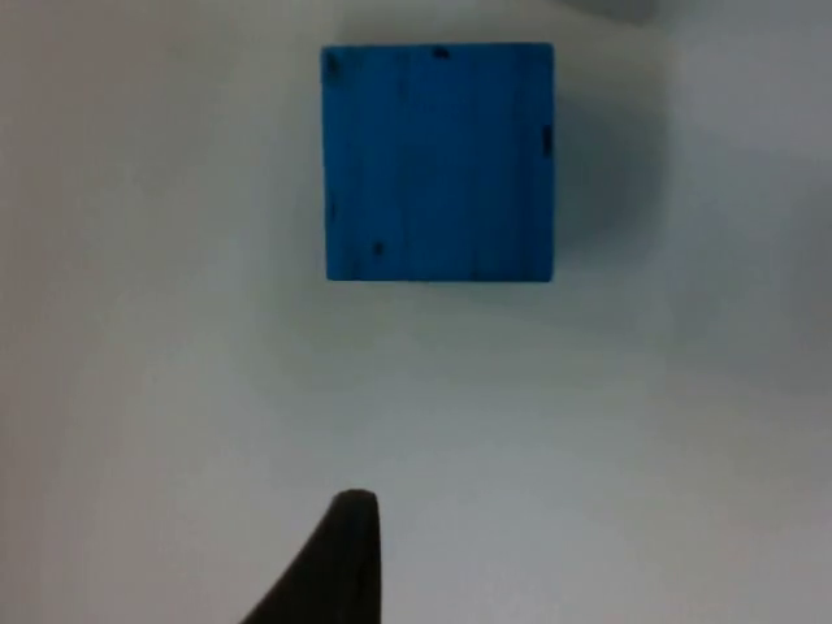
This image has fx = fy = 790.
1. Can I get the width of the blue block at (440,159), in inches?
1.9in
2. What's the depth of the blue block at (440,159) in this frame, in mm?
170mm
